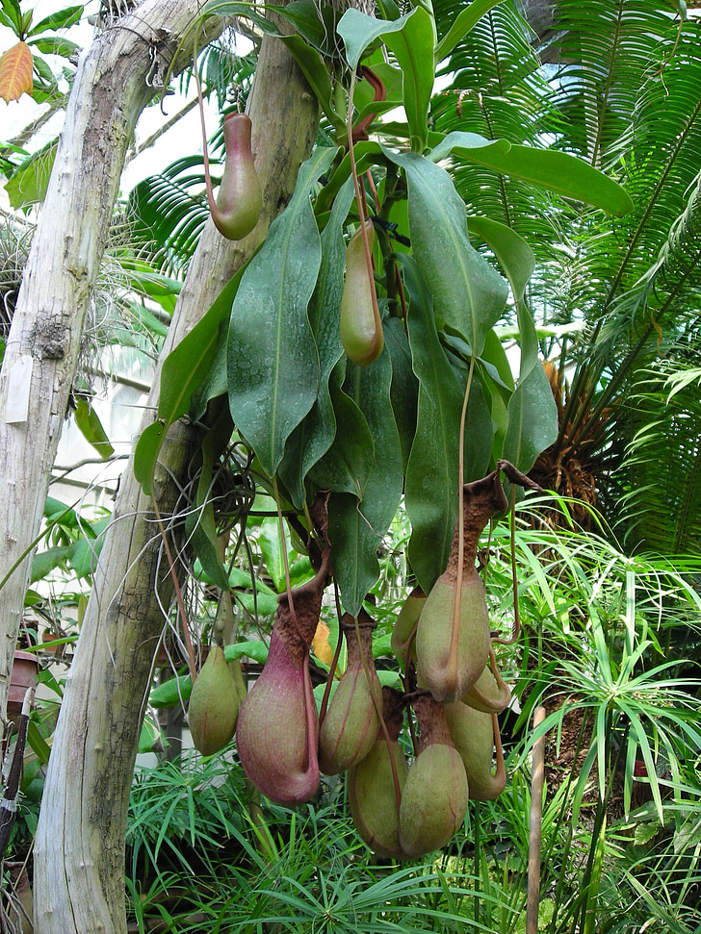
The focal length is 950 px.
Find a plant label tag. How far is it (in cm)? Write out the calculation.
Location: (18, 391)
Endpoints: (13, 423), (25, 354)
Size in pixels = √((25 − 13)² + (423 − 354)²) = 70 px
Physical size ≈ 8.6 cm
Depth = focal length × physical size ÷ size in pixels = 950 × 8.6 ÷ 70 = 116.7 cm
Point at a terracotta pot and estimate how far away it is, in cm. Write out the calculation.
Location: (21, 682)
Endpoints: (12, 719), (29, 652)
Size in pixels = √((29 − 12)² + (719 − 652)²) = 69 px
Physical size ≈ 12.1 cm
Depth = focal length × physical size ÷ size in pixels = 950 × 12.1 ÷ 69 = 166.6 cm
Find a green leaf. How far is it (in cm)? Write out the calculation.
Location: (431, 440)
Endpoints: (411, 258), (428, 590)
Size in pixels = √((428 − 411)² + (590 − 258)²) = 332 px
Physical size ≈ 35.2 cm
Depth = focal length × physical size ÷ size in pixels = 950 × 35.2 ÷ 332 = 100.7 cm
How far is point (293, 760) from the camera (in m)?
0.915
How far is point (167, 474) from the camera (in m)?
1.180
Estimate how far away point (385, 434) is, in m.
1.055
